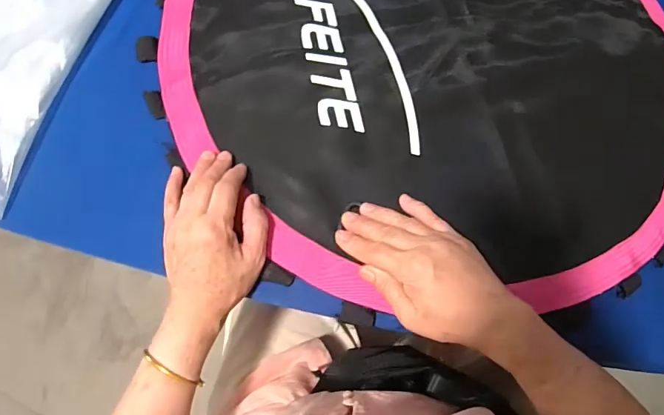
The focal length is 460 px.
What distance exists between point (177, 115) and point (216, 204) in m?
0.134

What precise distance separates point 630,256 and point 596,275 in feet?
0.188

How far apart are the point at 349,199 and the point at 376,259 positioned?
0.259ft

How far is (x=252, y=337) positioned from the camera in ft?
1.797

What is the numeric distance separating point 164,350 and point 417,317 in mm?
228

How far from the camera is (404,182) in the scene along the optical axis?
461 mm

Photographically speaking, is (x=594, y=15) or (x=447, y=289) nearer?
(x=447, y=289)

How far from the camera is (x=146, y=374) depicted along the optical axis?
14.75 inches

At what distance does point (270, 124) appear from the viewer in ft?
1.571

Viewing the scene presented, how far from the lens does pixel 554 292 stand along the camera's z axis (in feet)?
1.387

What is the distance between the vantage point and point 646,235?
0.449m

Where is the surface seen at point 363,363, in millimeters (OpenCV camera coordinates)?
(34, 169, 477)

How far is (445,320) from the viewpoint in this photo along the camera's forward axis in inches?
14.19

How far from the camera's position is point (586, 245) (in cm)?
44.4

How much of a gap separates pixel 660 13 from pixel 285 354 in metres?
0.741

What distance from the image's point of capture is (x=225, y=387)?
0.549 m

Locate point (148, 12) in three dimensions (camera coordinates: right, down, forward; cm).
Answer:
(-22.5, -24.3, 49.6)

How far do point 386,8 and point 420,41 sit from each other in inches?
2.44

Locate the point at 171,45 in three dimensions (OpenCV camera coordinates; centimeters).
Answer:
(-18.8, -19.1, 48.9)
